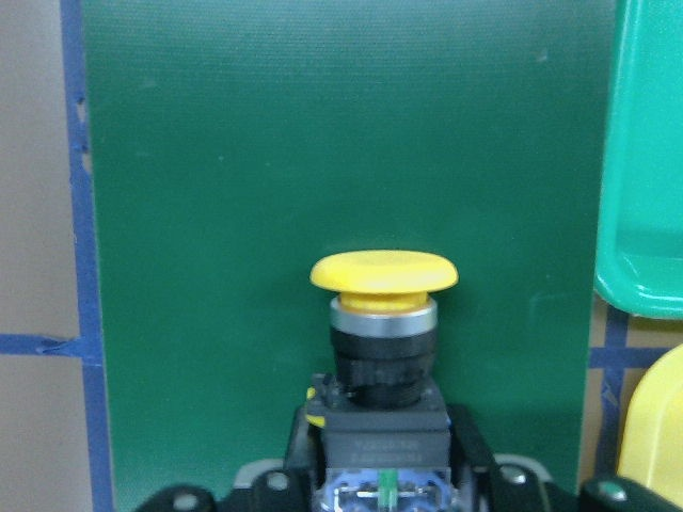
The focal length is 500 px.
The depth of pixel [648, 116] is 20.5 cm.
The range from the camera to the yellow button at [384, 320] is 13.0 cm.
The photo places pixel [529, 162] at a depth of 14.2 cm.
